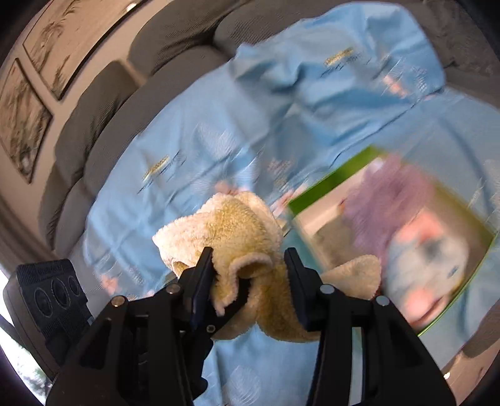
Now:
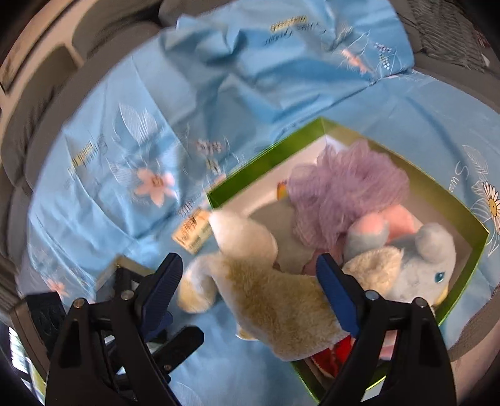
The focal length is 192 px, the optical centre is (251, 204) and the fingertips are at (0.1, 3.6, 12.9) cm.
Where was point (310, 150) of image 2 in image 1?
[363, 172]
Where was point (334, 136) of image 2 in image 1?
[382, 161]
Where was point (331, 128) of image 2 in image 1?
[379, 153]
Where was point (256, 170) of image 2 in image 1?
[321, 189]
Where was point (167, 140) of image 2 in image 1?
[243, 158]
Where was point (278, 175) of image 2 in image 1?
[338, 193]
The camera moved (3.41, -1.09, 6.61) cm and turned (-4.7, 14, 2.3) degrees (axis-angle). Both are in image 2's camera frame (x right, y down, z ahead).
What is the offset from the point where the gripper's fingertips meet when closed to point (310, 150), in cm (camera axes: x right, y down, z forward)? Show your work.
Same point in image 1: (363, 172)
Lens distortion: too large to triangulate
Depth by eye ~ 27.1 cm
Right of the camera ~ 9.0 cm
Down from the camera ~ -8.2 cm
From the fingertips = (right, down, depth) - fingertips = (9.0, -8.2, 27.1) - (0.1, 3.6, 12.9) = (8.9, -11.8, 14.2) cm
Would closing now pinch that exact spot? no
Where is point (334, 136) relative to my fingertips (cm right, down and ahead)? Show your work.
Same point in image 1: (382, 161)
Lens distortion: too large to triangulate
Depth by eye ~ 24.5 cm
Right of the camera ~ 11.9 cm
Down from the camera ~ -9.7 cm
From the fingertips = (right, down, depth) - fingertips = (11.9, -9.7, 24.5) - (0.1, 3.6, 12.9) = (11.8, -13.3, 11.6) cm
Would closing now pinch that exact spot? no
